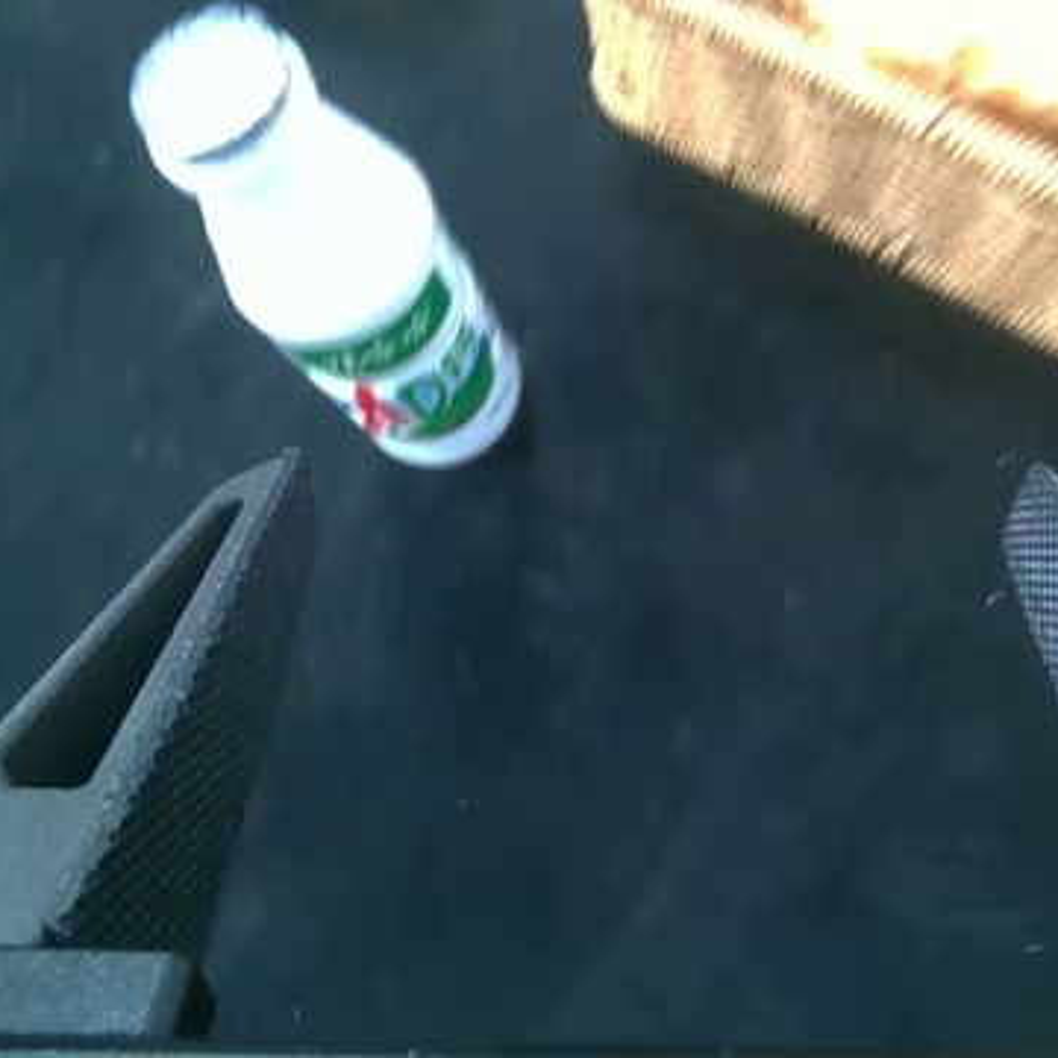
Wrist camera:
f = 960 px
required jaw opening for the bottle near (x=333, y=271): 2 in.
